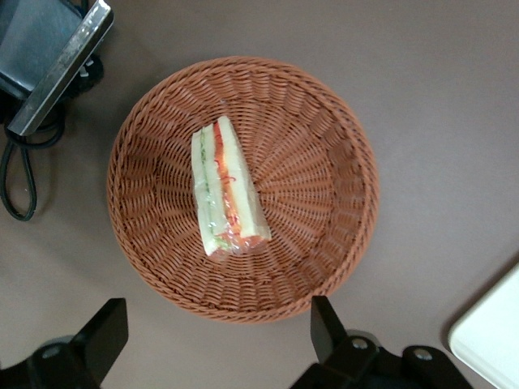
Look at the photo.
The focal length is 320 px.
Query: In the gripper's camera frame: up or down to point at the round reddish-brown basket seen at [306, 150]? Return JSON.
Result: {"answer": "up"}
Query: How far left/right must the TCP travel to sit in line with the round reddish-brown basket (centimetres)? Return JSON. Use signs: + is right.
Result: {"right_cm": 6.5}
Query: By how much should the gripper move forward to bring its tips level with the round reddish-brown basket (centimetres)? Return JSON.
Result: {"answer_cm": 21.4}
